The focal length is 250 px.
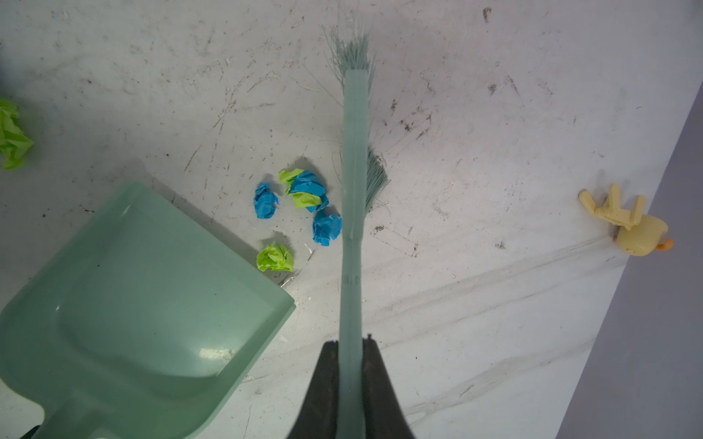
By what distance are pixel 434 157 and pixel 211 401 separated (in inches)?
10.25

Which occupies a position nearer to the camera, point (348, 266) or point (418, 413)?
point (348, 266)

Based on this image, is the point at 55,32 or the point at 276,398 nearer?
the point at 55,32

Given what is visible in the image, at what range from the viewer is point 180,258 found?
0.187 m

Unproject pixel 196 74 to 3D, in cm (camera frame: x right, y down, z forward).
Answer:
(-10.7, -9.2, 17.5)

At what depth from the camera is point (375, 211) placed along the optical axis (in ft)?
0.733

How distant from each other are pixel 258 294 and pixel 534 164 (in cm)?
28.9

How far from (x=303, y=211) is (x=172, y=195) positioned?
9.9cm

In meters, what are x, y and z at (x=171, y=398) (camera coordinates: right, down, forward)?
(-0.136, 0.135, 0.191)

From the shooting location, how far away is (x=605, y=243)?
29.1 cm

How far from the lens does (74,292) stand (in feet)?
0.562

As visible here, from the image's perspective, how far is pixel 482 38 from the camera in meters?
0.212

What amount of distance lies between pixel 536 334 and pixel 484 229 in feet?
0.520

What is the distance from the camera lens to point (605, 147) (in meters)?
0.262

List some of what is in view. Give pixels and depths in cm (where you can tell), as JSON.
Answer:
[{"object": "green brush", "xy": [353, 172]}, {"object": "yellow toy", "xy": [639, 228], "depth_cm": 26.2}]

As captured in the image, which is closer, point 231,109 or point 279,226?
point 231,109

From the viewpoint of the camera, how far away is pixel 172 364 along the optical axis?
192 mm

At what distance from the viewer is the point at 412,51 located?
0.202m
